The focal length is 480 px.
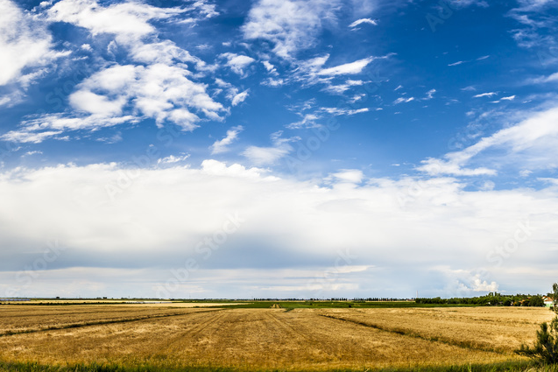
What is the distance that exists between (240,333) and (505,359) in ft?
113

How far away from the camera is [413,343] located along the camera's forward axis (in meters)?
48.6

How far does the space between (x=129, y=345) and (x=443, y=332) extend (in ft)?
117

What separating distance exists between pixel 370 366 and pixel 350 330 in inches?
1412

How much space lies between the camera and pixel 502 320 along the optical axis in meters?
81.7

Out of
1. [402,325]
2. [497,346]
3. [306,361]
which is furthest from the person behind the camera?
[402,325]

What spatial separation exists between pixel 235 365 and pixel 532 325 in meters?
54.6

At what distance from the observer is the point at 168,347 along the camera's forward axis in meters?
43.7

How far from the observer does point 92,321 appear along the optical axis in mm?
78233

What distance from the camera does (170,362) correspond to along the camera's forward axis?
3205cm

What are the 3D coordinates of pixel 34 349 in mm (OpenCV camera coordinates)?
(-21098, 14097, 40626)

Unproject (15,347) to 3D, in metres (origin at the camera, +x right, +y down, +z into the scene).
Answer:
(-22.95, 14.08, 40.83)

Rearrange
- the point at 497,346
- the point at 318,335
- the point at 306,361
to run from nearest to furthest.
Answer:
1. the point at 306,361
2. the point at 497,346
3. the point at 318,335

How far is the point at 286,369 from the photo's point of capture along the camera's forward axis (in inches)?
1119

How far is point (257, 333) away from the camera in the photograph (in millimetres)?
60821

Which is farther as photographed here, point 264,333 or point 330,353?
point 264,333

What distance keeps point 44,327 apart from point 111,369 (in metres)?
47.3

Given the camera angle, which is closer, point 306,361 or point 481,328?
point 306,361

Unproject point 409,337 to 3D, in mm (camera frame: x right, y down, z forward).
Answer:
(13956, 16435, 55285)

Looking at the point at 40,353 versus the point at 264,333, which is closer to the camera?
the point at 40,353

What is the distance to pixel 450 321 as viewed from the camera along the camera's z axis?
78.4 m

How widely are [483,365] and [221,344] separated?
2787 centimetres

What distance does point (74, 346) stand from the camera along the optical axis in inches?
1738
